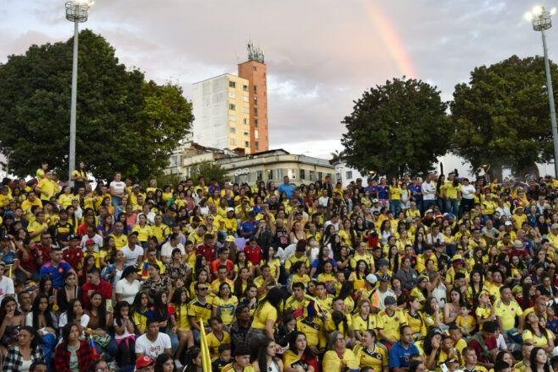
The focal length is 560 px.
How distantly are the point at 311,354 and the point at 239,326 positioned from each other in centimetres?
140

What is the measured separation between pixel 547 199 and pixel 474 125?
14.4m

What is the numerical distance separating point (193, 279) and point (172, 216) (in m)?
3.88

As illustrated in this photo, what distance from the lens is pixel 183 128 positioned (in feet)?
140

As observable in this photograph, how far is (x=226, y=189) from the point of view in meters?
17.9

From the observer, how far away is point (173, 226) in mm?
14681

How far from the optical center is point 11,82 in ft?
102

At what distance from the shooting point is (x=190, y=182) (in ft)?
58.4

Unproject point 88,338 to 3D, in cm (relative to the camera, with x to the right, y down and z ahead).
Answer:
(-287, 230, 872)

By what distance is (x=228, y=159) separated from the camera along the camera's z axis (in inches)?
2796

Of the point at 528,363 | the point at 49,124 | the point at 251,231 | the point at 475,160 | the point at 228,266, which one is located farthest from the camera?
the point at 475,160

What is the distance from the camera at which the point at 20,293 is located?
31.1 ft

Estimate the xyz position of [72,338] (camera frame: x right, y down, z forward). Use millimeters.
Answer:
(-2993, 2217, 8410)

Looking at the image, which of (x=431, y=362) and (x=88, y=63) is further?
(x=88, y=63)

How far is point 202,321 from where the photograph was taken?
9.41m

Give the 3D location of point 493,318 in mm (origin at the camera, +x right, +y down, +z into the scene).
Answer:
(4443, 2743, 11355)

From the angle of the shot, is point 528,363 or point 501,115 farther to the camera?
point 501,115

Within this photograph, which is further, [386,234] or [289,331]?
[386,234]

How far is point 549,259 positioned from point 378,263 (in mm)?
4847

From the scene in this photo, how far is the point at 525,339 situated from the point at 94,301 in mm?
7870

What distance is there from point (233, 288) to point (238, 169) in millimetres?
57511

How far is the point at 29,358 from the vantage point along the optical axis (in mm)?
8360

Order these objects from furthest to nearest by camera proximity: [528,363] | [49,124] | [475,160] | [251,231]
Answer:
[475,160] > [49,124] > [251,231] > [528,363]
